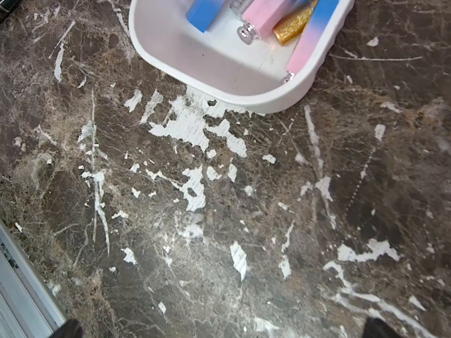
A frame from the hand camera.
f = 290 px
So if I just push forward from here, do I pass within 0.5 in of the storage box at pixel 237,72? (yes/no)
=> no
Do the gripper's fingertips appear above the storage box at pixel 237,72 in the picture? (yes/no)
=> no
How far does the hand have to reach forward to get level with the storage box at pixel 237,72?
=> approx. 0.206 m
